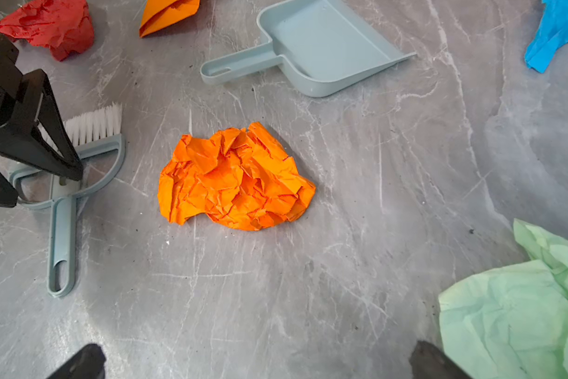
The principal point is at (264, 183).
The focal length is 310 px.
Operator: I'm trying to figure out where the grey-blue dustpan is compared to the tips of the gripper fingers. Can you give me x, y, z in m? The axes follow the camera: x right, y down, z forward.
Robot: (0.073, -0.171, 0.222)
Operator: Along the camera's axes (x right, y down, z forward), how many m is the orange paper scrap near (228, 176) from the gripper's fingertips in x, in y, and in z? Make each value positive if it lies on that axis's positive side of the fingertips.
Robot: (-0.021, -0.052, 0.153)
